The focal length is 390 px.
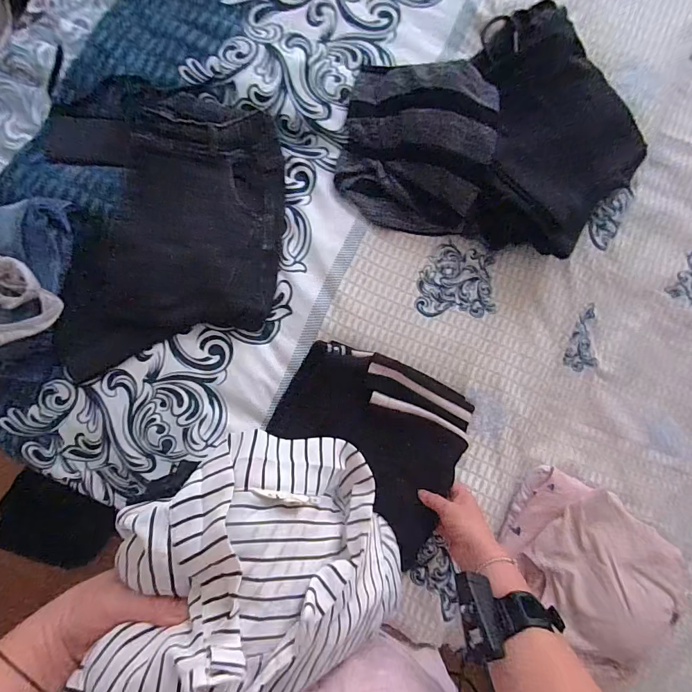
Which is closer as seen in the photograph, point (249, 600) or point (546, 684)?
point (249, 600)

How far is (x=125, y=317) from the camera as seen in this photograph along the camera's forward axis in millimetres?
560

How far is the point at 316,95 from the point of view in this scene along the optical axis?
601 millimetres

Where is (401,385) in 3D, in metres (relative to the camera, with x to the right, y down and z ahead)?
(0.081, 0.059, 0.573)

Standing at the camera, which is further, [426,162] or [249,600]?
[426,162]

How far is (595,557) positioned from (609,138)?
60.0 cm

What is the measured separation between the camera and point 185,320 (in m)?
0.57

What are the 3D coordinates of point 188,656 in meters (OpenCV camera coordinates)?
(-0.095, 0.187, 0.235)

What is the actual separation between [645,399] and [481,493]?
13.80 inches

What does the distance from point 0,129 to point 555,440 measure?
3.359 ft

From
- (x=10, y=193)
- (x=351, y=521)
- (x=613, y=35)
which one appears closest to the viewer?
(x=351, y=521)

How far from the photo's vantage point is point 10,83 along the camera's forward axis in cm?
62.5

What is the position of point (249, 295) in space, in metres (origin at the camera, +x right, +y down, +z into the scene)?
(-0.144, -0.076, 0.581)

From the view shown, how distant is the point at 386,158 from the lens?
58.2 cm

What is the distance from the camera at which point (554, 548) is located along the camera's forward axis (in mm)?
573

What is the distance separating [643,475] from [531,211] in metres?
0.49

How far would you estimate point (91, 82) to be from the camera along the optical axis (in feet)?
1.97

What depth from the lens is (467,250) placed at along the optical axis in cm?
63.6

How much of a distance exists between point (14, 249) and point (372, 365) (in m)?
0.52

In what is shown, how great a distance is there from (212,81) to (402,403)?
1.868ft

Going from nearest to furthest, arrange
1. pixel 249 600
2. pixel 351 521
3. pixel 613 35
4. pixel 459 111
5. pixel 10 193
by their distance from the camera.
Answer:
pixel 249 600 → pixel 351 521 → pixel 459 111 → pixel 10 193 → pixel 613 35

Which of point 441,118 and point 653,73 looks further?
point 653,73

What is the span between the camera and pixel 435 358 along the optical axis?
0.61 meters
